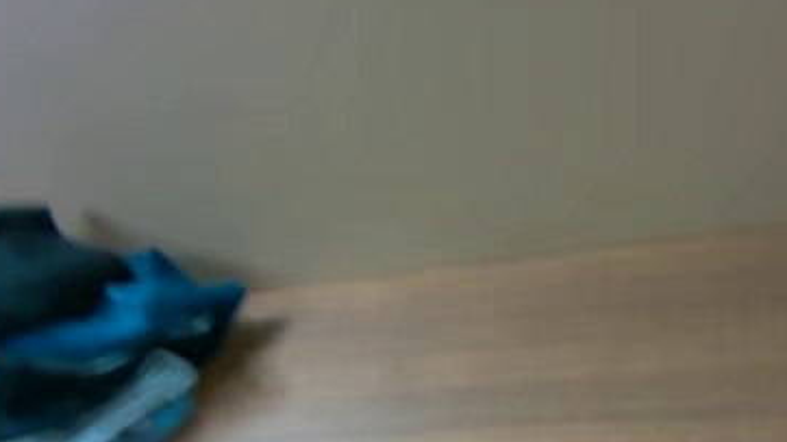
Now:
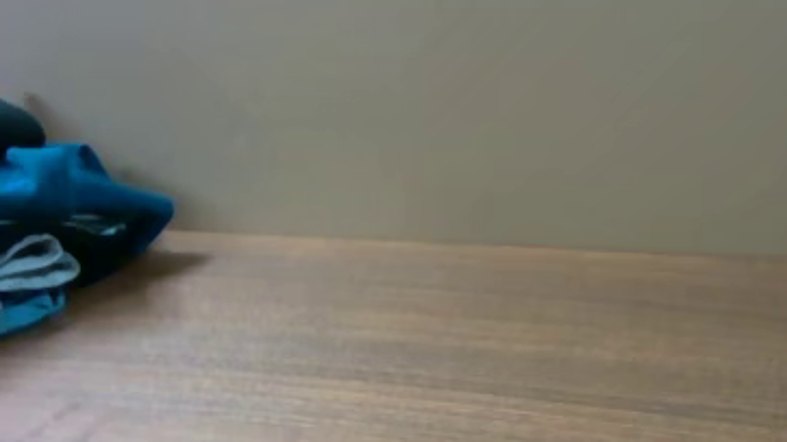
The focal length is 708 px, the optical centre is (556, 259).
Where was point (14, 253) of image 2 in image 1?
[144, 375]
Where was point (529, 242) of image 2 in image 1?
[557, 250]
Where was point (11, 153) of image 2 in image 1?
[110, 292]
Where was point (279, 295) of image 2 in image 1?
[361, 352]
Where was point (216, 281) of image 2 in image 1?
[301, 347]
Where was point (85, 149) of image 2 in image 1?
[156, 254]
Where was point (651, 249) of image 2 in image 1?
[665, 236]
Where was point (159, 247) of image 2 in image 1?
[240, 317]
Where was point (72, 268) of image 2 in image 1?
[191, 373]
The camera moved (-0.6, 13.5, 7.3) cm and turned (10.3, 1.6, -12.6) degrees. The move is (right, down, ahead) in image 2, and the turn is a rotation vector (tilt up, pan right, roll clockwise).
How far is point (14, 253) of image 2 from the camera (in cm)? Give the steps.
In image 1: (144, 375)
Lens distortion: small
Corrected for the turn = (144, 375) rotated by (-10.3, -1.6, 12.6) degrees = (71, 411)
Shift in y = 411 - 253 = 158 px
Pixels from centre = 411 - 259 = 152 px
Depth = (focal length * move down - pixels from centre * move ahead) / shift = (708 * 13.5 - 152 * 7.3) / 158 = (9558 - 1109.6) / 158 = 8448.4 / 158 = 53.5 cm
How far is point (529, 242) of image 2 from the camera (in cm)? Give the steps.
In image 1: (557, 250)
Lens distortion: small
Corrected for the turn = (557, 250) rotated by (-10.3, -1.6, 12.6) degrees = (525, 376)
Shift in y = 376 - 242 = 134 px
Pixels from centre = 376 - 259 = 117 px
Depth = (focal length * move down - pixels from centre * move ahead) / shift = (708 * 13.5 - 117 * 7.3) / 134 = (9558 - 854.1) / 134 = 8703.9 / 134 = 65.0 cm
